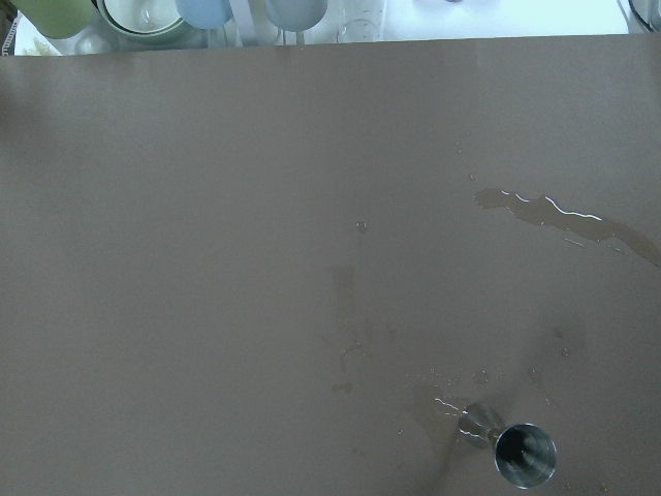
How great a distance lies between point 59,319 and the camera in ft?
1.62

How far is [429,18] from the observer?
2.129ft

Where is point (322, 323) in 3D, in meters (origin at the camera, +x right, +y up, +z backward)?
(-0.008, -0.075, -0.491)

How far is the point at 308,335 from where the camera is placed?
1.605 ft

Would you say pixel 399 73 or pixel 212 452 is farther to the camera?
pixel 399 73

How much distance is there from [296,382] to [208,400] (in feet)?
0.30

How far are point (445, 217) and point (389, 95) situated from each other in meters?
0.15

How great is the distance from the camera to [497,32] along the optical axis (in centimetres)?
64.5

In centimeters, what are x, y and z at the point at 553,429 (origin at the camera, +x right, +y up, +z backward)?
(21.8, -17.6, -47.2)

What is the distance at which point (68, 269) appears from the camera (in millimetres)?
502

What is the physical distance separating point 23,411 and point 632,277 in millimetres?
634

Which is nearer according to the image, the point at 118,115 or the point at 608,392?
the point at 608,392

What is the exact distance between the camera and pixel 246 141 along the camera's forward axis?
0.52 metres

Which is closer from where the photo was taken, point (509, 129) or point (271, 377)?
point (271, 377)

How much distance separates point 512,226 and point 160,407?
15.91 inches

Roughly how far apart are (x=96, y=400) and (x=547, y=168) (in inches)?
20.62

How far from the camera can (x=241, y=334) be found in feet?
1.61

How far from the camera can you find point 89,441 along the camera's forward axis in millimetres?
475

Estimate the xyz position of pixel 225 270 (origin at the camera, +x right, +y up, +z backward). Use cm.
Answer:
(-11.0, -2.0, -50.1)

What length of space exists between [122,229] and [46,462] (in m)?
0.24

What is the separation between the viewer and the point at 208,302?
0.50m
